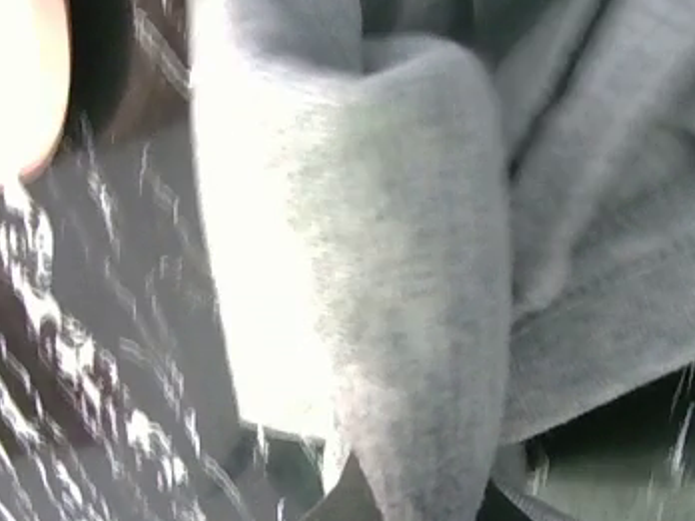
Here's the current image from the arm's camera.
point (14, 464)-point (164, 166) closer to camera	Point (164, 166).
point (2, 220) z distance from camera	16 inches.
point (230, 474) depth (from camera)	15 inches.
point (432, 478) depth (from camera)	3 inches.
camera-nearest of point (194, 154) and point (148, 368)	Point (194, 154).
3D dist point (230, 474) to point (194, 154)	7 inches.
3D dist point (164, 166) to point (148, 368)	5 inches.
